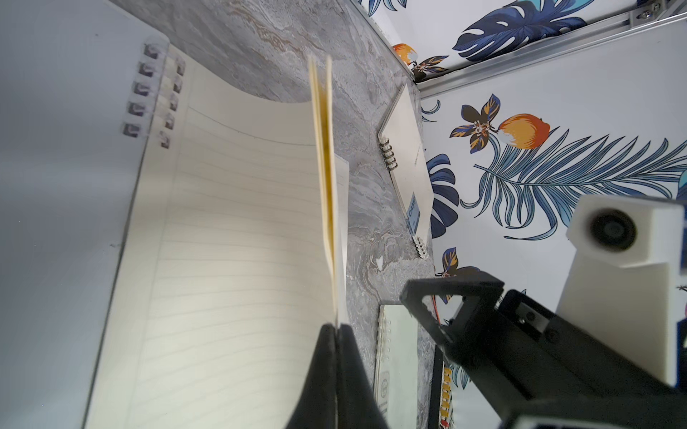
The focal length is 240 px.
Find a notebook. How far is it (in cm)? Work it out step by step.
Position in the image: (402, 148)
Edges: (392, 105), (425, 258)
Size in pixels = √((425 - 392)² + (258 - 105)²) = 157 px
True size ≈ 26.8 cm
Distance = focal length × true size / size in pixels = 240 × 26.8 / 157 = 41.0 cm
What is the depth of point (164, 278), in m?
0.118
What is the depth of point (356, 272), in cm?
27.3
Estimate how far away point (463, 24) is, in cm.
43.2
